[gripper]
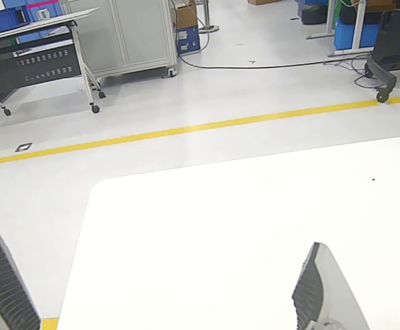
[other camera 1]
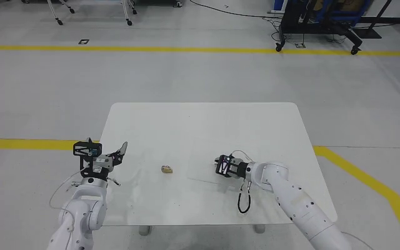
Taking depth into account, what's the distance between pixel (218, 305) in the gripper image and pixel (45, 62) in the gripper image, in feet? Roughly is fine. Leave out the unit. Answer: 10
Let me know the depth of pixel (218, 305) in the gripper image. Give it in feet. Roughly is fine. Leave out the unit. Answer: 1
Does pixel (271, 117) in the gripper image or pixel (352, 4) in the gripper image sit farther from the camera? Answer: pixel (352, 4) in the gripper image
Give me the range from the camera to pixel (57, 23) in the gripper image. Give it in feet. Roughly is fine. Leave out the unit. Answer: 8
